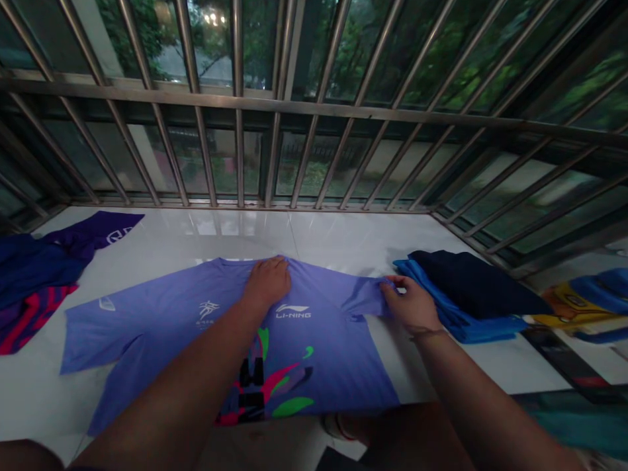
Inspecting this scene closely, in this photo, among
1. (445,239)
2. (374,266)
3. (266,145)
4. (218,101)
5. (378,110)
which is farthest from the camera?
(374,266)

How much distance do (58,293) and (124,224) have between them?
0.980ft

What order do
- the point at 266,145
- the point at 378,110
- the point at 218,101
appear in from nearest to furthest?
the point at 218,101 → the point at 378,110 → the point at 266,145

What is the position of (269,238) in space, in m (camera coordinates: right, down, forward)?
(-0.205, 0.020, 0.922)

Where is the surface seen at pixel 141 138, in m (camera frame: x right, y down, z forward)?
(-1.610, -1.210, 1.603)

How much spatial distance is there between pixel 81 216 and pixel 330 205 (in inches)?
35.13

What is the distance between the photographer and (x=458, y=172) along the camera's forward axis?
0.884 m

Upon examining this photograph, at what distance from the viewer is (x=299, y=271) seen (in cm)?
57.3

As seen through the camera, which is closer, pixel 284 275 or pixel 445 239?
pixel 284 275

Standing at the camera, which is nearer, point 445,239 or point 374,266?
point 445,239

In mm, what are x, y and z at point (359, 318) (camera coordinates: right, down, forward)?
(93, 242, 493)

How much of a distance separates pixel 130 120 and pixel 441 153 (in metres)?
1.066

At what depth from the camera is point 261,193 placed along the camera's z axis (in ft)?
2.572

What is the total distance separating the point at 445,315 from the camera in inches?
20.92

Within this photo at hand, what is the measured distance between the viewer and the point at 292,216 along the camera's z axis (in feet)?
2.773

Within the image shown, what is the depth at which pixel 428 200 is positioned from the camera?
98.6cm

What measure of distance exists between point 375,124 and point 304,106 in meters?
0.248

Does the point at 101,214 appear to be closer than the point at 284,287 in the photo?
No

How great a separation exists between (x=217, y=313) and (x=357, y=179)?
0.690 m

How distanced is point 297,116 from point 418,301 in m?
0.687

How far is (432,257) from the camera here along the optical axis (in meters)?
0.618

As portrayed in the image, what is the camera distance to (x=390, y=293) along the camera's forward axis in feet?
1.604

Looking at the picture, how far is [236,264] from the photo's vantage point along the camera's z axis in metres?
0.527
